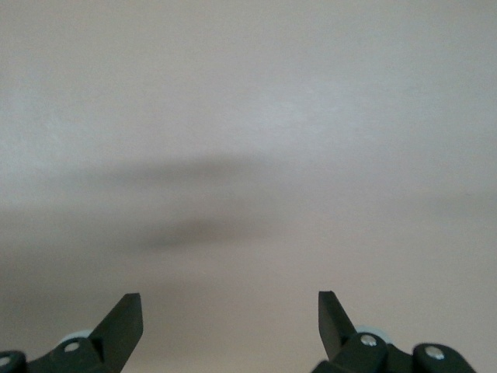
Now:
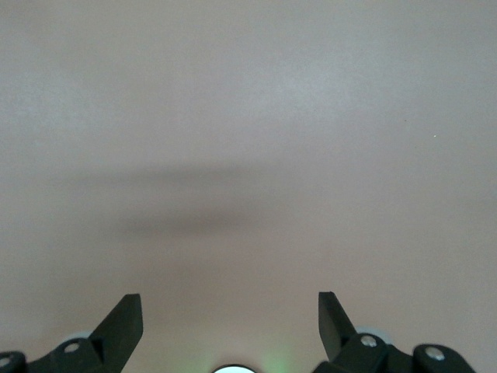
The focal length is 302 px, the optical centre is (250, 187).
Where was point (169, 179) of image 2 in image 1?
[159, 281]
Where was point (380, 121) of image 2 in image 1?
[434, 201]
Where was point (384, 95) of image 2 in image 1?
[438, 169]
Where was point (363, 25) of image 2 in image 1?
[409, 81]
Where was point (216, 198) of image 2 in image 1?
[221, 304]
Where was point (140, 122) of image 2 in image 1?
[119, 210]
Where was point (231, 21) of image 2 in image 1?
[235, 80]
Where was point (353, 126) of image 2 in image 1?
[399, 208]
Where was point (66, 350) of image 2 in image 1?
on the gripper
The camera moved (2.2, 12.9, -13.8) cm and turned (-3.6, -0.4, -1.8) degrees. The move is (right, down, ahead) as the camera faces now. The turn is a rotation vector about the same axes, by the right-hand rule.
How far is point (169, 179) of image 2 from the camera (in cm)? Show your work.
Same point in image 1: (159, 281)
Lens distortion: small
With the camera's turn undone = (159, 281) rotated by (3.6, 0.4, 1.8) degrees = (160, 258)
Shift in y = 258 - 179 = 79 px
Pixels from centre = 258 - 187 = 71 px
Depth = (focal length · move down - pixels from centre · move ahead) / shift = (302 · 12.9 - 71 · (-13.8)) / 79 = (3895.8 - (-979.8)) / 79 = 4875.6 / 79 = 61.7 cm
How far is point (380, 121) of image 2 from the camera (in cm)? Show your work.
Same point in image 1: (434, 201)
Lens distortion: small
With the camera's turn undone = (434, 201) rotated by (3.6, 0.4, 1.8) degrees = (436, 188)
Shift in y = 188 - 121 = 67 px
Pixels from centre = 188 - 187 = 1 px
Depth = (focal length · move down - pixels from centre · move ahead) / shift = (302 · 12.9 - 1 · (-13.8)) / 67 = (3895.8 - (-13.8)) / 67 = 3909.6 / 67 = 58.4 cm
